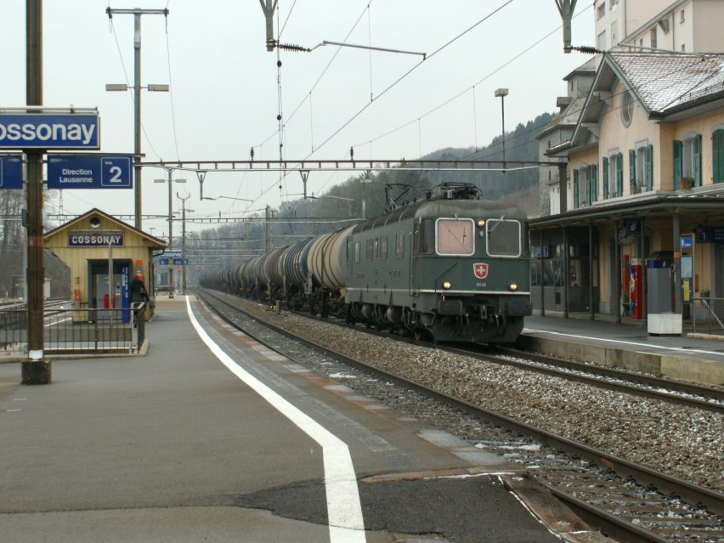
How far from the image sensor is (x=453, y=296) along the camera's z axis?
64.3 feet

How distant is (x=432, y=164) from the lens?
129ft

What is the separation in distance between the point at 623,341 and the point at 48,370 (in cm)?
1273

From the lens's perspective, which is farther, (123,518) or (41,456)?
(41,456)

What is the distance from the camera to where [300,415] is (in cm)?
962

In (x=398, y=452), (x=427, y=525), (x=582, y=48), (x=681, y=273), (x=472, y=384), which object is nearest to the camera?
(x=427, y=525)

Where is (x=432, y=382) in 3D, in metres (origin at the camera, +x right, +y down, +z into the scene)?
(1.13, 1.80, 14.49)

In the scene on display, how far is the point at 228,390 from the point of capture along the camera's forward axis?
12.1 m

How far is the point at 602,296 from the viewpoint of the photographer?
3333 centimetres

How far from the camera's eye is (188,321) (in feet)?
103

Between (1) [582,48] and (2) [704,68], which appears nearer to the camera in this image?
(1) [582,48]

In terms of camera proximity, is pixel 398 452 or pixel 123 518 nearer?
pixel 123 518

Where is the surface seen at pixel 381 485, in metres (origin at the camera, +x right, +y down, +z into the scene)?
(0.14, 1.51, 6.33)

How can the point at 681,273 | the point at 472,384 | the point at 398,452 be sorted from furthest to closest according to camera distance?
1. the point at 681,273
2. the point at 472,384
3. the point at 398,452

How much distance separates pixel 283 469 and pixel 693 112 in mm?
23902

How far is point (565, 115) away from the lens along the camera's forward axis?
170 feet

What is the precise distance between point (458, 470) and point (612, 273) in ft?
87.3

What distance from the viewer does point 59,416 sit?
32.4 feet

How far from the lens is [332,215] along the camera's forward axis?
7486 centimetres

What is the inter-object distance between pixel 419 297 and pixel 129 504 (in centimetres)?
1409

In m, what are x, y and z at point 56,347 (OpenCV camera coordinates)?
(-6.19, 1.53, 18.42)

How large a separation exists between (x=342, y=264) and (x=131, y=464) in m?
22.1

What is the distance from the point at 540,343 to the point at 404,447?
1379cm
